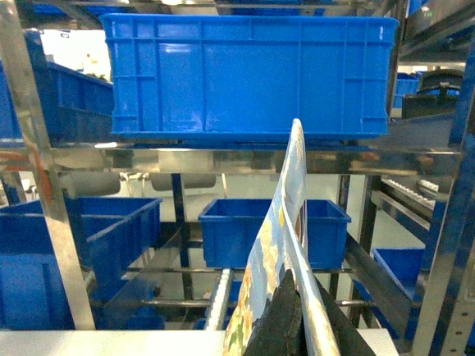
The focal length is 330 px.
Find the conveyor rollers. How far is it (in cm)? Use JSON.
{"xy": [219, 299], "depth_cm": 84.3}
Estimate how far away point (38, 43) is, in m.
0.45
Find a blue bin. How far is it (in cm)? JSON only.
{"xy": [247, 74], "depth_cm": 46.1}
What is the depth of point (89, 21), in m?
0.97
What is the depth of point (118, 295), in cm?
73.6
